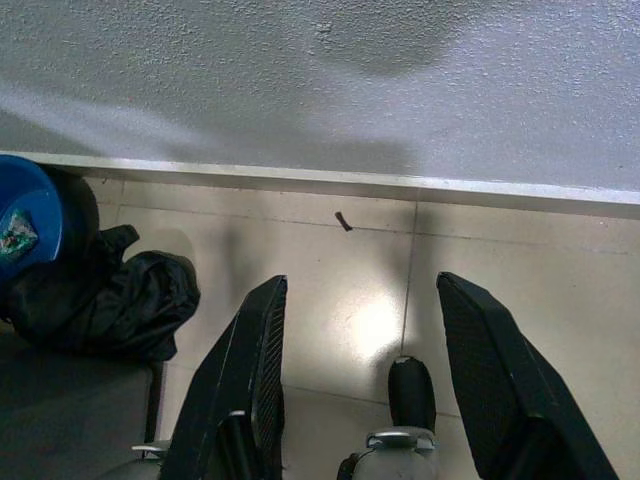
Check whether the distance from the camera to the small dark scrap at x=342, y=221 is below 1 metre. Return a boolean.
True

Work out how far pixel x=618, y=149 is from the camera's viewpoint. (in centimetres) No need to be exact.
40

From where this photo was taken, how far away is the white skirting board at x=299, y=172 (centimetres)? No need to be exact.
62

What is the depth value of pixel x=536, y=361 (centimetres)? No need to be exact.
7

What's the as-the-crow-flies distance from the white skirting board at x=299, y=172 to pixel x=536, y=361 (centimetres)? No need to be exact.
56

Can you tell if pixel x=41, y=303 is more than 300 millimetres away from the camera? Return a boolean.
True

